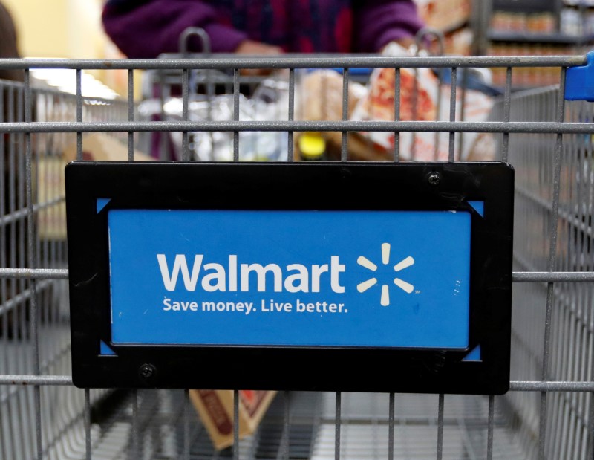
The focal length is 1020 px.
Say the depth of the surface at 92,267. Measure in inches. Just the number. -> 27.9
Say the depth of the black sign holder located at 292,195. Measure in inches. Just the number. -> 27.3
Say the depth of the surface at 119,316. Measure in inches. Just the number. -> 28.0
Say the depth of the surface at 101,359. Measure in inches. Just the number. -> 28.3
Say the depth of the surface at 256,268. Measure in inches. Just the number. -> 27.3
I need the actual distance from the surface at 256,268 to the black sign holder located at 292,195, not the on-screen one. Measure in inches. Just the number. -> 2.2
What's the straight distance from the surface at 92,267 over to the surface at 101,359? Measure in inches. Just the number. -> 2.6
